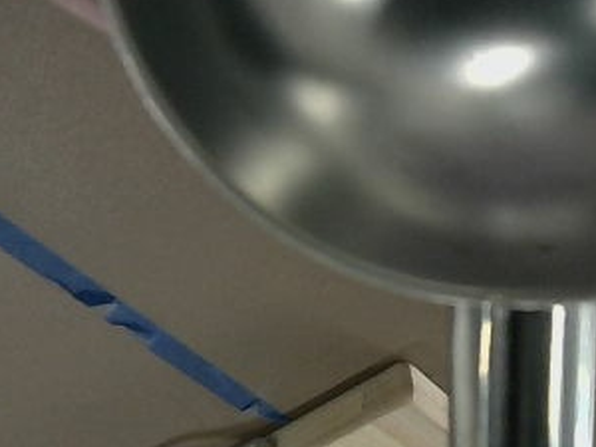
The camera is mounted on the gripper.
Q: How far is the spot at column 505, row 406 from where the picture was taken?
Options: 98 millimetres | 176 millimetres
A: 98 millimetres
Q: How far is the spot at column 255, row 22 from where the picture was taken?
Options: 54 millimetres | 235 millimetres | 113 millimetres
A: 113 millimetres
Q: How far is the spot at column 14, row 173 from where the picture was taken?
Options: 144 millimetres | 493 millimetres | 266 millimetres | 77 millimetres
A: 266 millimetres
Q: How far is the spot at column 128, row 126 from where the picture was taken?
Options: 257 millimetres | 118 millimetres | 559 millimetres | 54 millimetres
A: 257 millimetres
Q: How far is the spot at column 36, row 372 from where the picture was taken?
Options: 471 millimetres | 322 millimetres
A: 322 millimetres
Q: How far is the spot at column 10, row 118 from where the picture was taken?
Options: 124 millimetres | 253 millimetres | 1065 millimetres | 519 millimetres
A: 253 millimetres
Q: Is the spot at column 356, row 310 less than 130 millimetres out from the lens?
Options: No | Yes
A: No
